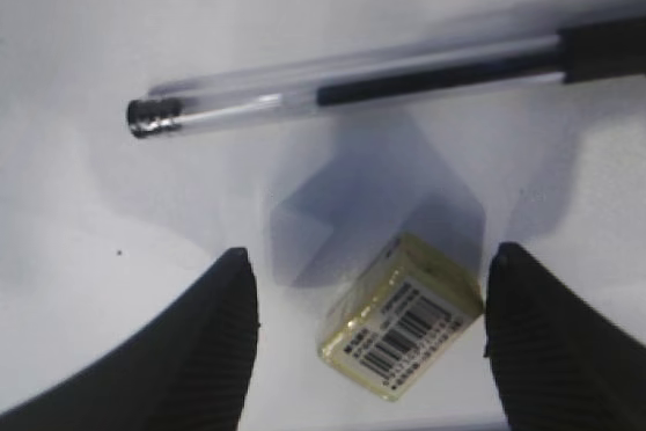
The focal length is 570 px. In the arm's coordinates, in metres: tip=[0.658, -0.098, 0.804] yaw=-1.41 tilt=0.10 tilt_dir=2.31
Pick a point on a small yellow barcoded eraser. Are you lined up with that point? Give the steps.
Small yellow barcoded eraser: at (402, 331)
Going straight down, the gripper lands at: (367, 261)
Offset right in the picture ≈ 0.008 m
Offset up in the picture ≈ -0.012 m
Picture right, in the arm's axes = (cos(yaw), sin(yaw)) = (cos(-1.41), sin(-1.41)) = (0.160, -0.987)
Picture up, in the arm's axes = (-sin(yaw), cos(yaw)) = (0.987, 0.160)
Move = offset right × picture right + offset up × picture up = 0.008 × (0.160, -0.987) + (-0.012) × (0.987, 0.160) = (-0.011, -0.010) m
Goal = tip + move = (0.658, -0.098) + (-0.011, -0.010) = (0.647, -0.108) m
Length of the move = √((-0.011)² + (-0.010)²) = 0.015 m
Lined up (within 0.02 m)? 0.015 < 0.02, so yes
